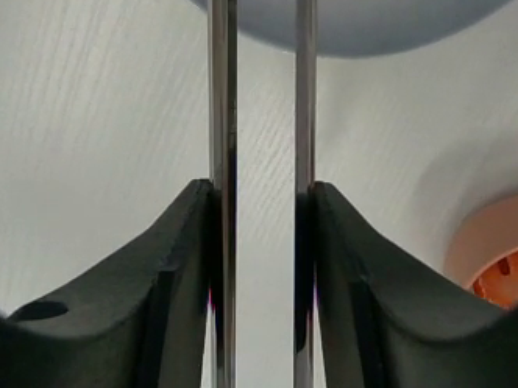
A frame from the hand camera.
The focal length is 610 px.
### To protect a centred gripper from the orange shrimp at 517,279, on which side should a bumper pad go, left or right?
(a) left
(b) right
b

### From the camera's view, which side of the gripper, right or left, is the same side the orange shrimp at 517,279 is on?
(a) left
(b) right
b

